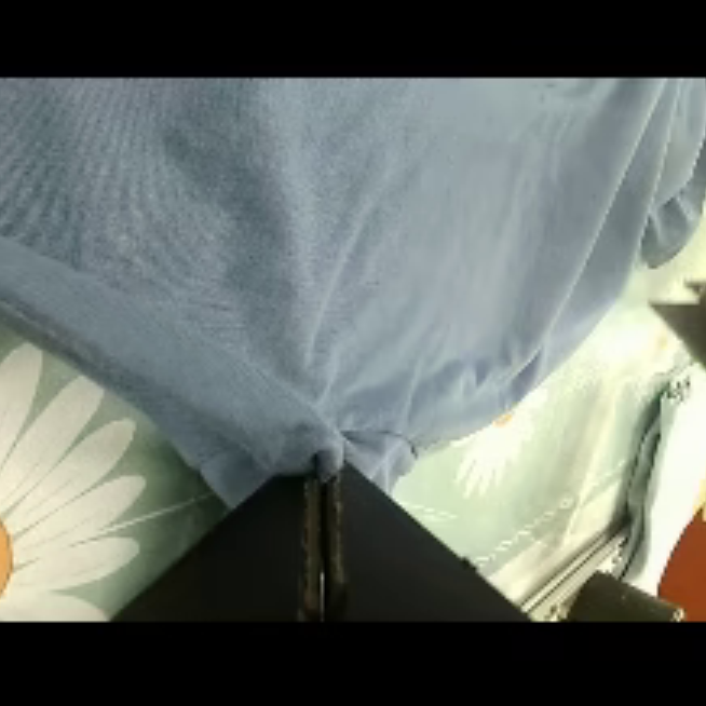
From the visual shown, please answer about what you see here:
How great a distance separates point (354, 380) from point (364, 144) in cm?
8.4

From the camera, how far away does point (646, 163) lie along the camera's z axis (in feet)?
1.48

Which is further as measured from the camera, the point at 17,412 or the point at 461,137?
the point at 461,137

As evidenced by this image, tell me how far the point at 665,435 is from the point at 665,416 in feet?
0.06

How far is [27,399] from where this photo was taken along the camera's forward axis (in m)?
0.18

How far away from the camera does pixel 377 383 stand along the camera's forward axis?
29.6 centimetres

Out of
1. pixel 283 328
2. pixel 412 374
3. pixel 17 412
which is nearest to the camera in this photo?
pixel 17 412

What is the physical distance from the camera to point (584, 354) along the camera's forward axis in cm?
49.9

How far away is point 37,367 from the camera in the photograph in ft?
0.60

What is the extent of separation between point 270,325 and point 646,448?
0.55 meters

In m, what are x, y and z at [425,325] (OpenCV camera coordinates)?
(0.030, -0.011, 0.317)

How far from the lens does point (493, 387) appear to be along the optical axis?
0.36m

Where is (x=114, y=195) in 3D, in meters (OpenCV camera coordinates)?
(-0.058, -0.038, 0.188)

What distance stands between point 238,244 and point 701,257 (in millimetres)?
544

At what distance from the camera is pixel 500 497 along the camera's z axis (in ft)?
1.48

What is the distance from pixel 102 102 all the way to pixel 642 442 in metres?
0.62

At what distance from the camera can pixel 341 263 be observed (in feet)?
0.86

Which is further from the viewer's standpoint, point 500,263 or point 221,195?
point 500,263

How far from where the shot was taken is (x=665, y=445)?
687 millimetres

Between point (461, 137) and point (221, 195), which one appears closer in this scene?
point (221, 195)

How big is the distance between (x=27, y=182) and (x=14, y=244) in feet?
0.05

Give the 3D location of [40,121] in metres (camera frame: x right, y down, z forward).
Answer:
(-0.068, -0.051, 0.168)

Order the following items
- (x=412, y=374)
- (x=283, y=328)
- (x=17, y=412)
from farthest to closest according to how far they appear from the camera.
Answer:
(x=412, y=374) > (x=283, y=328) > (x=17, y=412)
